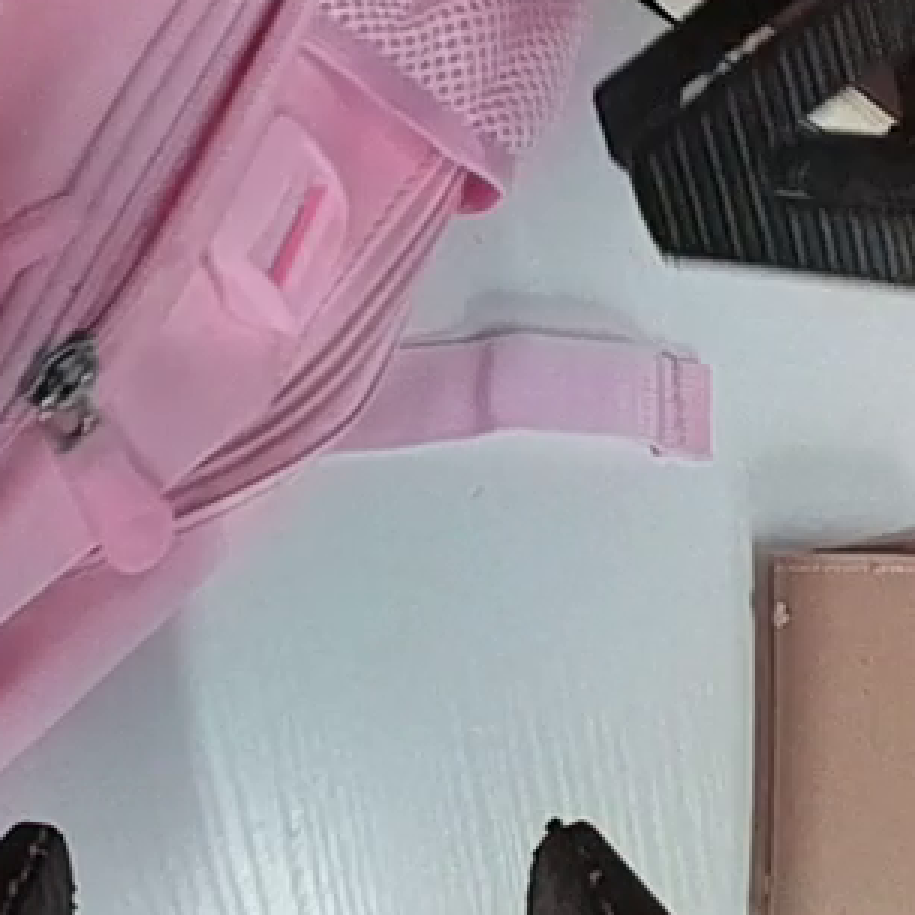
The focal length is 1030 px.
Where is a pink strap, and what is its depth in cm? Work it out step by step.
Location: (504, 380)
Edge pixels: (527, 427), (529, 331)
Size in the image = √((529 − 527)² + (427 − 331)²) = 96 px
True size ≈ 2.4 cm
Distance = focal length × true size ÷ size in the image = 1030 × 2.4 ÷ 96 = 25.8 cm
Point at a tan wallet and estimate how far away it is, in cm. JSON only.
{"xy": [886, 726], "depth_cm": 22.7}
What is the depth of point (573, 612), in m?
0.238
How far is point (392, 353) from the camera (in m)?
0.233
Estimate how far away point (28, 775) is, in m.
0.200
